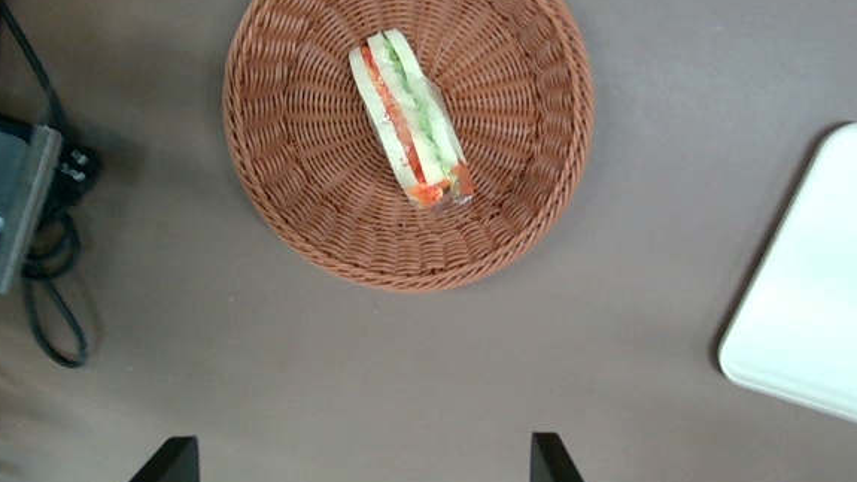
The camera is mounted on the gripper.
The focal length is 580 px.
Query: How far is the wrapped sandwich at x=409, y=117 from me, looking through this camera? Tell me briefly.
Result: The wrapped sandwich at x=409, y=117 appears at a camera distance of 0.418 m.
